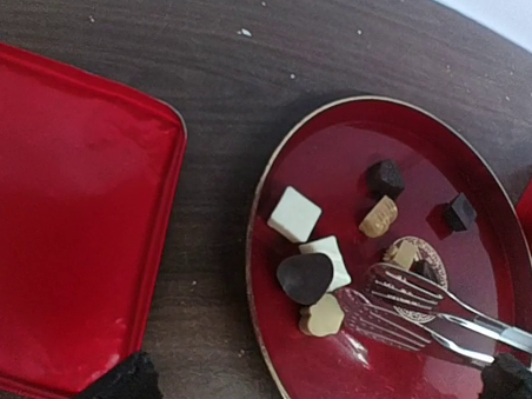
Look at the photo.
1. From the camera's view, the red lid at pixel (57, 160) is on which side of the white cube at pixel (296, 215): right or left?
left
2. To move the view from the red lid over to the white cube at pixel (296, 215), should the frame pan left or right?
right
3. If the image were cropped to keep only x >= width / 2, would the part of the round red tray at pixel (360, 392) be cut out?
no
